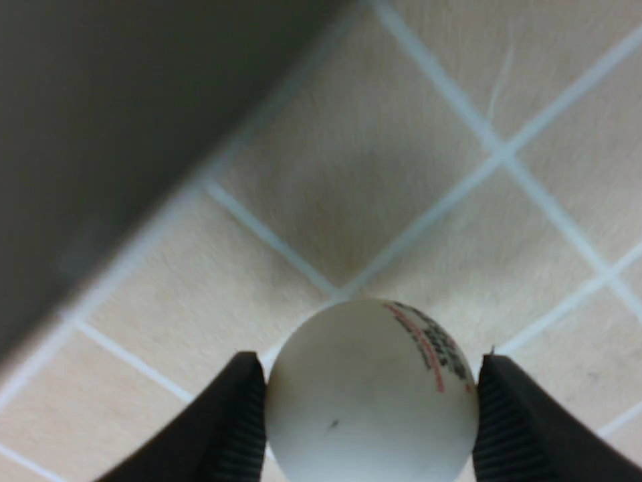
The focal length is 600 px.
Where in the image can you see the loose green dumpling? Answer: No loose green dumpling visible.
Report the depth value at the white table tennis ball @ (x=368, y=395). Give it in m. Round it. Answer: ~0.10 meters.
